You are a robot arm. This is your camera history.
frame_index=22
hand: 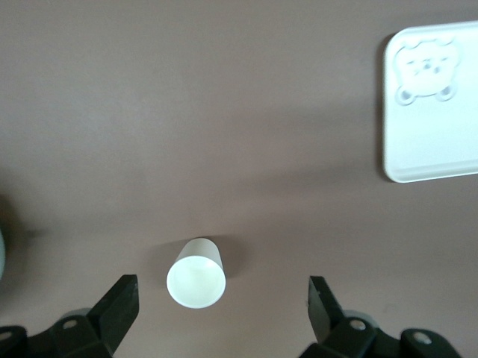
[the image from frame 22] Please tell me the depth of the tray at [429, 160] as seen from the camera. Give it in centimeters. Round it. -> 45 centimetres
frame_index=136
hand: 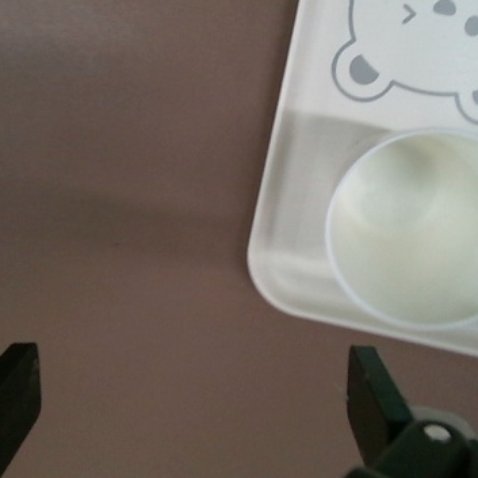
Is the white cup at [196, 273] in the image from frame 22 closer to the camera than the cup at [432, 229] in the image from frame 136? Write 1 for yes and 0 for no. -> 0
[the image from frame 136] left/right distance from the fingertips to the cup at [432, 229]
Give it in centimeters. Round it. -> right 12 centimetres
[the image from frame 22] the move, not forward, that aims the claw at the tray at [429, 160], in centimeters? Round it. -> right 30 centimetres; up 7 centimetres
